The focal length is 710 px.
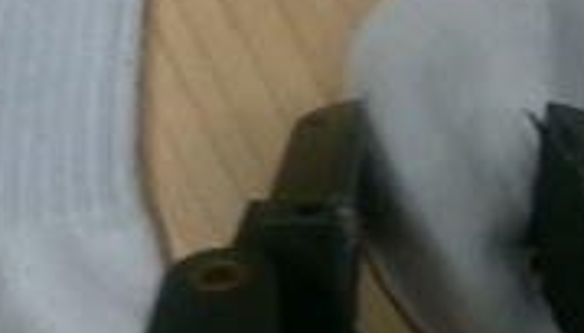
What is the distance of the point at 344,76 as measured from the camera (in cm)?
11.0

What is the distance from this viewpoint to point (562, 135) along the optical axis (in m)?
0.09

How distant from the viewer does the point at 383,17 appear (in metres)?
0.11

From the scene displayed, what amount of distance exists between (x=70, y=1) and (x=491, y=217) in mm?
76

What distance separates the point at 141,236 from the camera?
0.11 m

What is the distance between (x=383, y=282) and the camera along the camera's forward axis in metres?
0.10

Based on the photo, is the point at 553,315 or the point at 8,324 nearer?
the point at 553,315

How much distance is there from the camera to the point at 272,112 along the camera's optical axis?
0.12 metres

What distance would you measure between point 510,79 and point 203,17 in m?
0.05

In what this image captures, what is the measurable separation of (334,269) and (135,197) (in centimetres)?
5.0

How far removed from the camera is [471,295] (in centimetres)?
8.8

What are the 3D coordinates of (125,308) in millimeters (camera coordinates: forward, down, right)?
(111, 21, -24)

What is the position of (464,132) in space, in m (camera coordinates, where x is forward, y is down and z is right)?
(0.093, -0.005, 0.023)

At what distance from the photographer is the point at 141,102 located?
119mm

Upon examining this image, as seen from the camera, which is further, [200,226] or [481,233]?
[200,226]

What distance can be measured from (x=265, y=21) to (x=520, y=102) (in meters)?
0.05

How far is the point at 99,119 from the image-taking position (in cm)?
11.6

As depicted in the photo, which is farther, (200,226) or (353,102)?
(200,226)

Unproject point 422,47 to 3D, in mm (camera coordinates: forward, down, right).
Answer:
(96, -16, 18)

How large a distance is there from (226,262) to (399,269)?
28 millimetres
